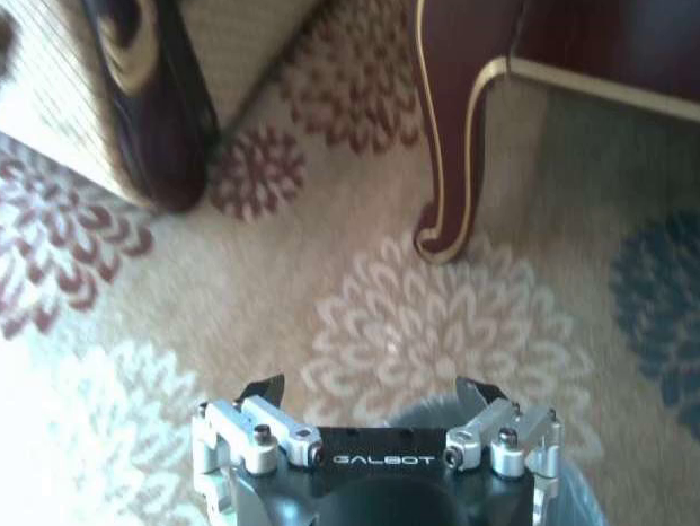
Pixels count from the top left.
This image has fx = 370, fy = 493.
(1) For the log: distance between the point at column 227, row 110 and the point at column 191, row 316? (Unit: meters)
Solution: 0.335
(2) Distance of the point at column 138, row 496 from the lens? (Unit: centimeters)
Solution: 53.8
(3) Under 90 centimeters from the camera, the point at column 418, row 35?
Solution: Yep.
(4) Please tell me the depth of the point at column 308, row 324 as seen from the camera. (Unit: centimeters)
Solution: 64.0
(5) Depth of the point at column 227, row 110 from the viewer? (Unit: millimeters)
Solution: 776
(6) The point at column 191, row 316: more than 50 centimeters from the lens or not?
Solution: Yep.
